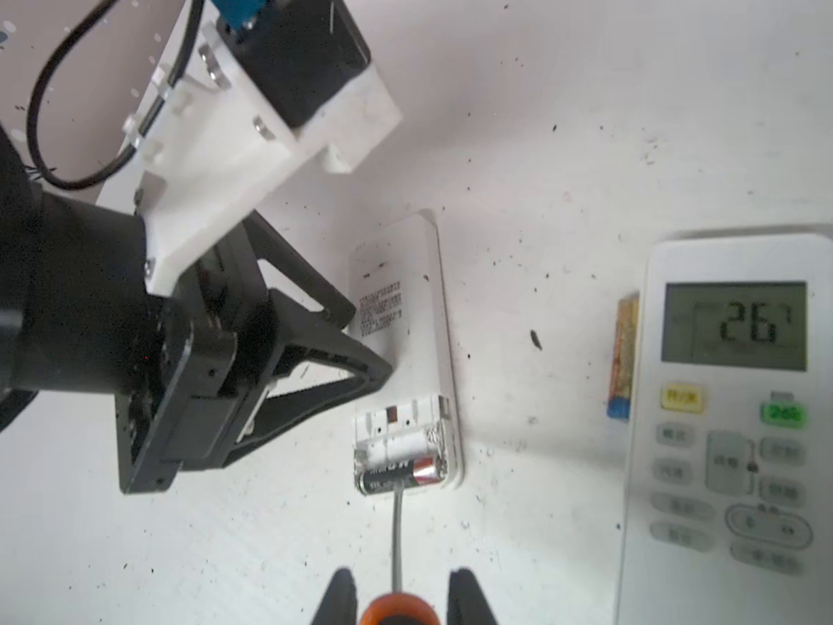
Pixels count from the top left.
**Question:** in camera coordinates (x forward, y right, z up), what is the position of the small white plastic remote control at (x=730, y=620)? use cm.
**Answer:** 13.1, 8.9, -7.7

**Question:** Relative to the camera, what is the 3D location of the display? Give three values in cm along the axes x forward, y right, z up.
**Answer:** 15.4, 10.4, -0.2

